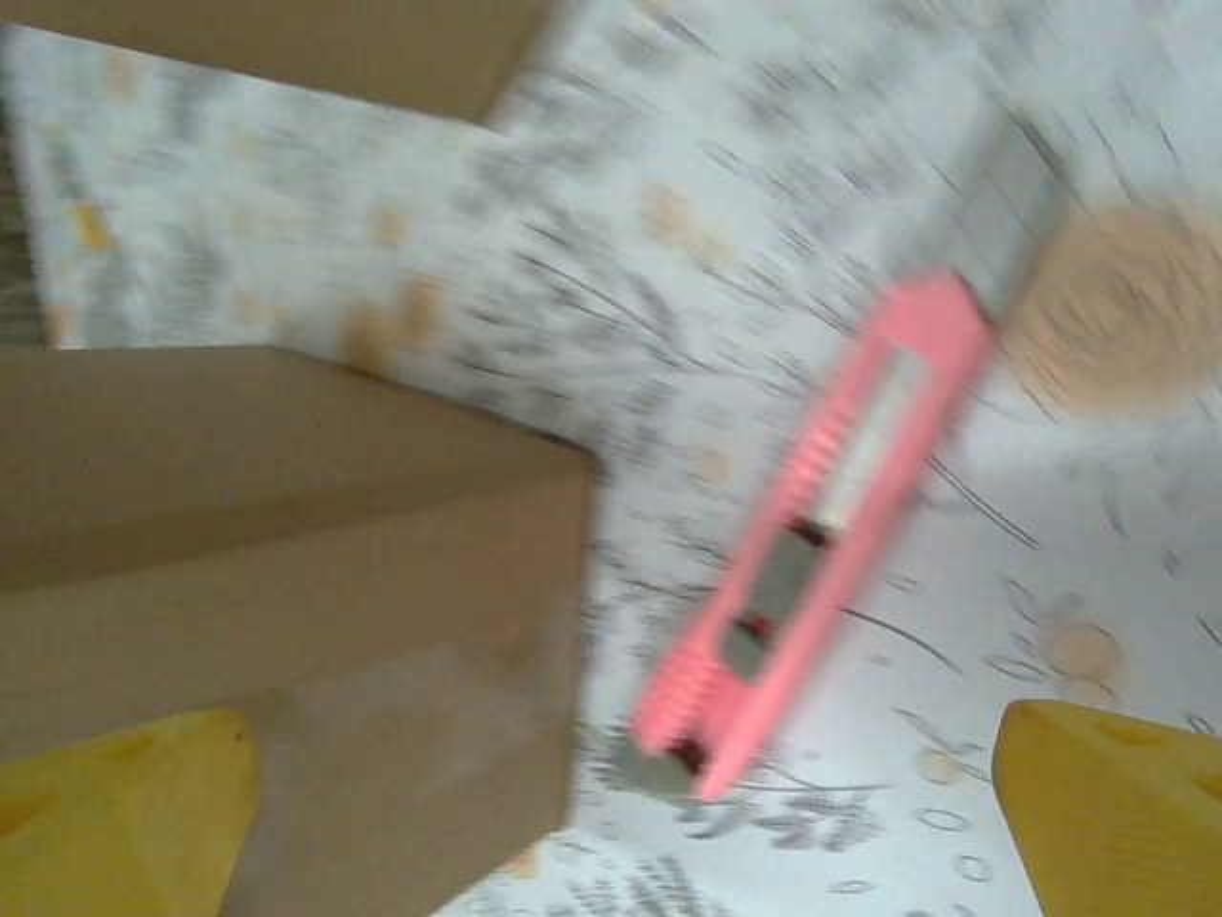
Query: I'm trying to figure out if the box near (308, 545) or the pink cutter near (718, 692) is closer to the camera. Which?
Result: The box, I think.
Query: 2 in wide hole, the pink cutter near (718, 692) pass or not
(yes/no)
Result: Yes
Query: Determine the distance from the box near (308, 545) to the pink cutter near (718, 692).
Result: 0.110 m
